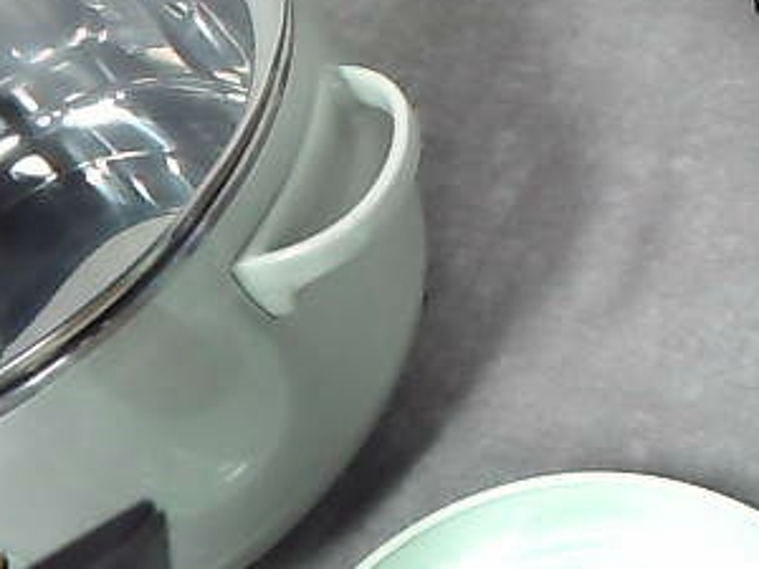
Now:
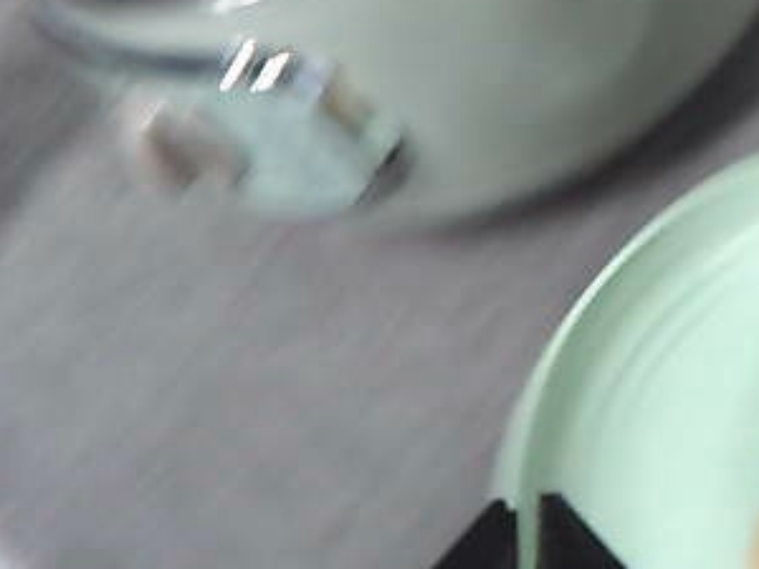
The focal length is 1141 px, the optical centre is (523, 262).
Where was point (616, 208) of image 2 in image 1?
out of view
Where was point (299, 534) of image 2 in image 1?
out of view
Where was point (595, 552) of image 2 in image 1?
on the gripper
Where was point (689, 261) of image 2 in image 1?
out of view
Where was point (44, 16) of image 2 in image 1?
out of view
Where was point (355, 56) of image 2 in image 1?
out of view
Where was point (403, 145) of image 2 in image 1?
out of view
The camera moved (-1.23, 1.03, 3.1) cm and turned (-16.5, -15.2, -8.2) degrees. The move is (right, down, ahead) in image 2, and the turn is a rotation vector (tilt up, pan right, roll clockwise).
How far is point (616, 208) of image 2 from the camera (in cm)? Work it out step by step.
In image 1: out of view, so can't triangulate
Estimated depth ≈ 37.2 cm
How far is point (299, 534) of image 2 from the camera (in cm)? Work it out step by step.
In image 1: out of view, so can't triangulate
Estimated depth ≈ 36.3 cm
